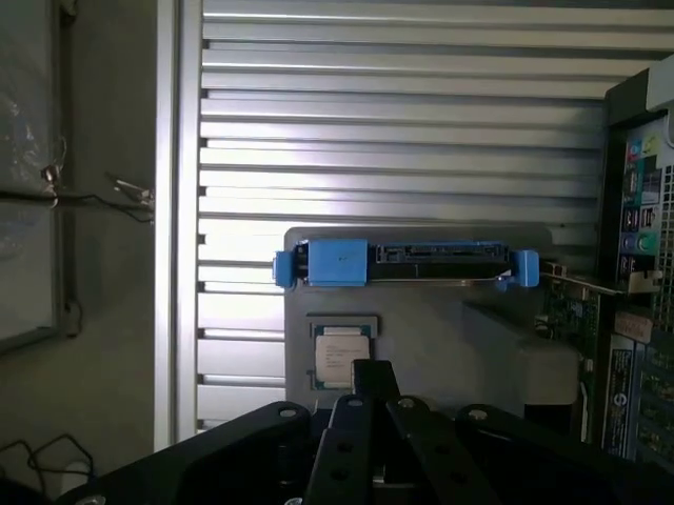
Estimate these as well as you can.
which one closer to camera, the surface at <269, 23> or the surface at <140, 54>?
the surface at <269, 23>
Which object has the greater depth, the surface at <448, 351> or the surface at <98, 387>?
the surface at <98, 387>
The point near <105, 347> is how far from the camera?
about 1197 mm
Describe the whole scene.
A grey tray sits on a ridged metal surface, with a square silver processor chip and a long black part with blue ends on it. An open computer with circuit boards and colourful ports is on the right, and a dim floor with some cables is on the left. The black gripper comes in from the bottom edge.
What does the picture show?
A black gripper reaches over a grey tray holding a silver processor chip and a long blue and black part, beside an open computer.
What's the spatial distance between the surface at <425, 201> and the point near <105, 347>?
about 1176 mm
